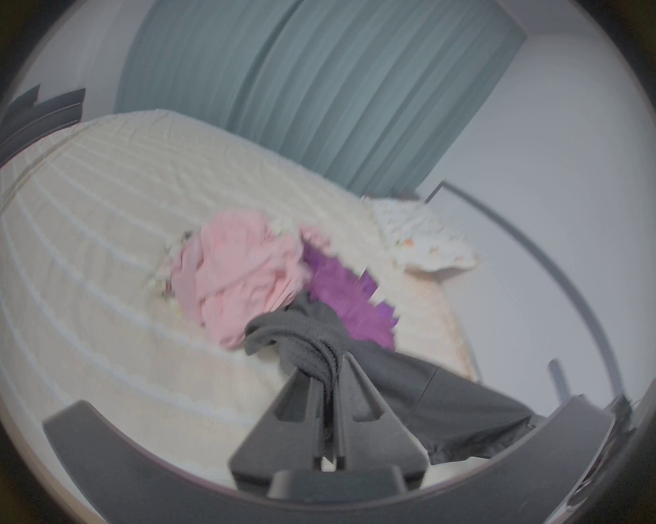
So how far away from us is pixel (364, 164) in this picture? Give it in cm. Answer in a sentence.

Pixel (364, 164) has a depth from the camera of 132.0 centimetres.

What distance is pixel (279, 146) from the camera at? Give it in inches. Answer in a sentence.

The depth of pixel (279, 146) is 48.0 inches.

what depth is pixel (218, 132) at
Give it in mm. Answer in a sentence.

In camera coordinates, pixel (218, 132) has a depth of 782 millimetres.

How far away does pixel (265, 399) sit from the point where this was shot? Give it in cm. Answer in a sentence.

The depth of pixel (265, 399) is 19.0 centimetres.

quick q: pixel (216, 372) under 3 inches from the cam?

no

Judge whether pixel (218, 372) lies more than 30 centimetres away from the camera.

no

